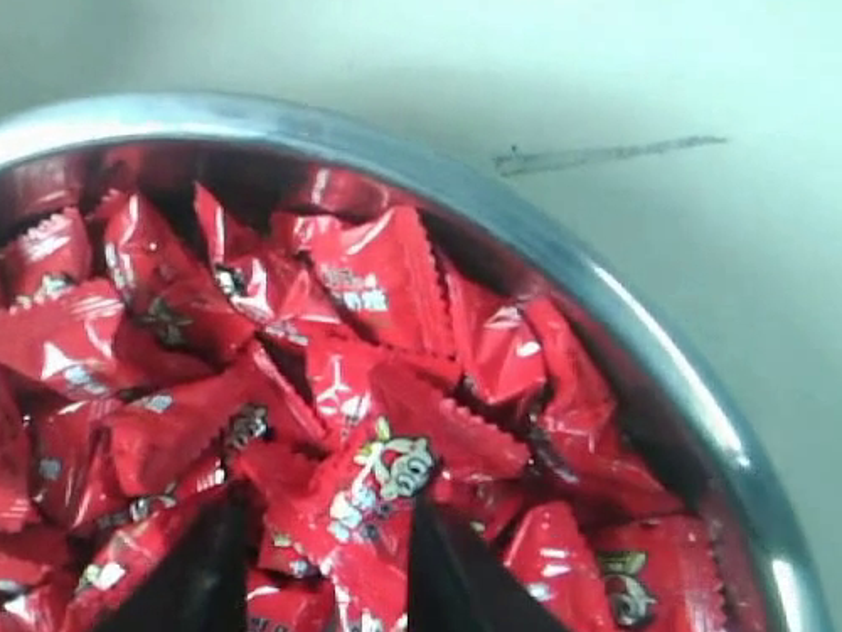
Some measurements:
Question: Is the left half of the image free of the red candy at (659, 568)?
Answer: Yes

Question: With respect to the red candy at (659, 568), does a leftward slide of the gripper in the camera image move it away from it or toward it?
Answer: Away from it

